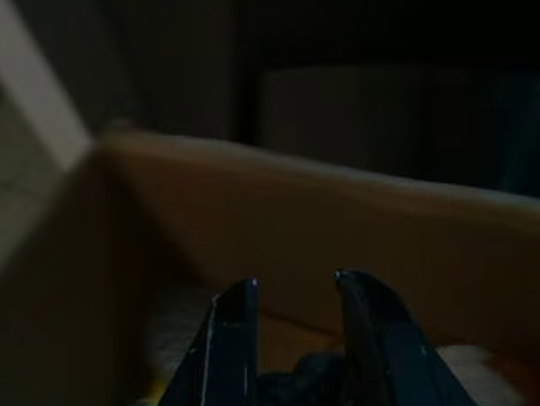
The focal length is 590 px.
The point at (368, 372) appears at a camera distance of 8 centimeters.
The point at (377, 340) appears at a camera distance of 9 centimeters.
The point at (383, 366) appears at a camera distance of 8 centimeters.
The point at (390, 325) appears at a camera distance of 9 centimeters.
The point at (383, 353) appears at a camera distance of 8 centimeters.
